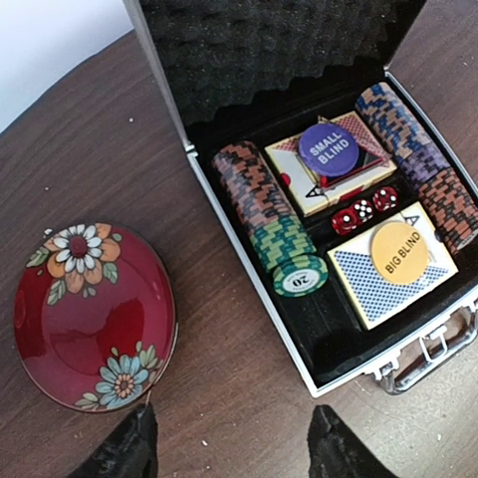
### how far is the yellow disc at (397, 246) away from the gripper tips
About 7.4 inches.

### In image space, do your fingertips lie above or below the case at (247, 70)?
Below.

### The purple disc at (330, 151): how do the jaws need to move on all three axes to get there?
2.9 inches to the right; 2.2 inches up; 7.3 inches forward.

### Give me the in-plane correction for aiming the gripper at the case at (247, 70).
0.4 inches to the right; 4.4 inches up.

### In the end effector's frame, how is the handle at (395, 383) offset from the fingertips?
5.0 inches to the right; 3.9 inches down; 3.8 inches forward.

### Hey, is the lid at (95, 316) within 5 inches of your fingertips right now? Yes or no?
No.

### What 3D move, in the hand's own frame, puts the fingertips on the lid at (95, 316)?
4.4 inches to the left; 2.8 inches down; 5.9 inches forward.

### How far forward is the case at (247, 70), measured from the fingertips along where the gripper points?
About 6.9 inches.

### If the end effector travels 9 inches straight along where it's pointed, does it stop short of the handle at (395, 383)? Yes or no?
No.

